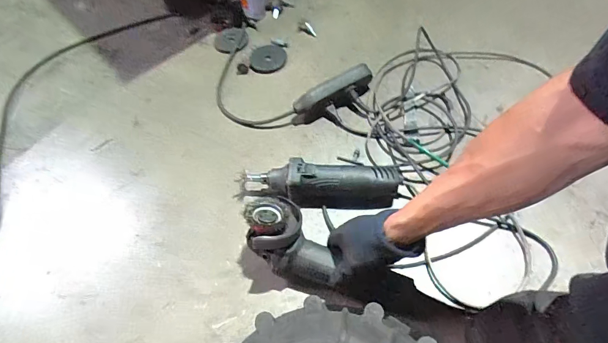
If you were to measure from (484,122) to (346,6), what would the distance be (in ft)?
1.575

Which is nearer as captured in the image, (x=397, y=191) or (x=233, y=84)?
(x=397, y=191)

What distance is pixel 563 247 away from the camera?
615 mm

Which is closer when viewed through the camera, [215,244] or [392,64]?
[215,244]

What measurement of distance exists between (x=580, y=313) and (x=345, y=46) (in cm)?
80.3

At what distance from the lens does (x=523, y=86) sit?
2.601 ft

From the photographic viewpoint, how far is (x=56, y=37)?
1.127m

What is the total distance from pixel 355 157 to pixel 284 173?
15.0 cm

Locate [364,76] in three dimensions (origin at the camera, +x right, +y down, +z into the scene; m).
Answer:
(0.127, -0.200, 0.780)

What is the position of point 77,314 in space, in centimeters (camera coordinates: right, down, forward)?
(-37.0, 23.4, 60.5)

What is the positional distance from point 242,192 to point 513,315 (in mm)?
477

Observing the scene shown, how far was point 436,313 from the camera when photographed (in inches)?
21.64

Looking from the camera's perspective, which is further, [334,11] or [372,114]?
[334,11]

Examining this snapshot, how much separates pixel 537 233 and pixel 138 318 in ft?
2.219

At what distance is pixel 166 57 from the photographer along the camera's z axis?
0.972m

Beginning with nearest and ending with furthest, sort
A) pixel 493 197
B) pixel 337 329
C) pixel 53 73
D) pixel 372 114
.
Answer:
pixel 493 197 < pixel 337 329 < pixel 372 114 < pixel 53 73

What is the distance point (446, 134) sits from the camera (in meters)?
0.730

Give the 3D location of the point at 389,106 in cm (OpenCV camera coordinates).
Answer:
(18.1, -13.7, 78.0)

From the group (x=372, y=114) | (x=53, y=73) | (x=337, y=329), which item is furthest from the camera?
(x=53, y=73)

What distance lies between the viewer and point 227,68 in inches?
34.10

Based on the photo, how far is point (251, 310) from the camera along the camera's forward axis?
585 millimetres

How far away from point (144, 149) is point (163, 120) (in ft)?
0.304

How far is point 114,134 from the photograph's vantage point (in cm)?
82.0
